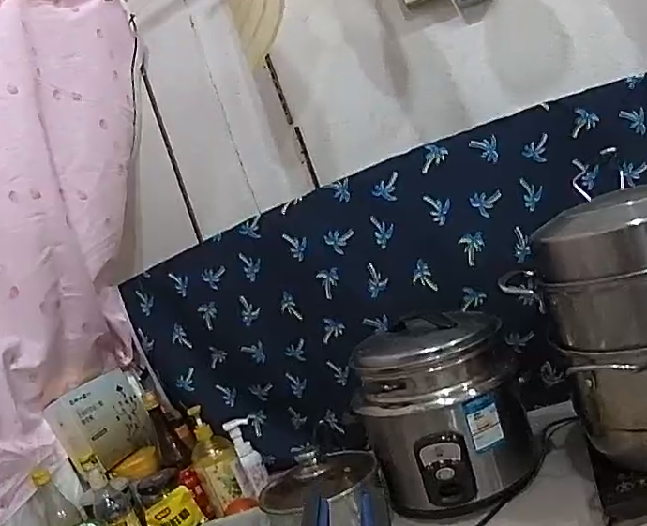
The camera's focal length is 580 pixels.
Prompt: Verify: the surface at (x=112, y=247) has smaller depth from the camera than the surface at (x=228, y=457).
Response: no

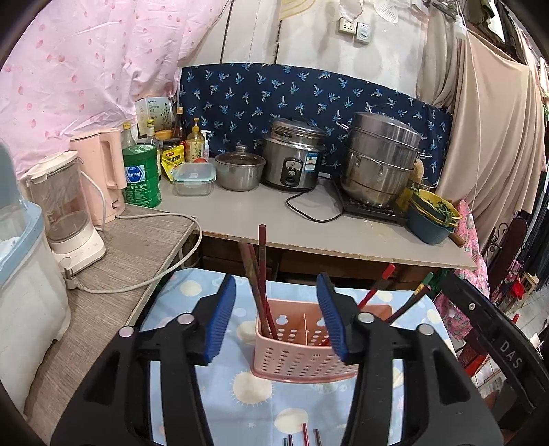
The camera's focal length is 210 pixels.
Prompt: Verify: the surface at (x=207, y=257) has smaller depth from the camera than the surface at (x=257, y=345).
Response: no

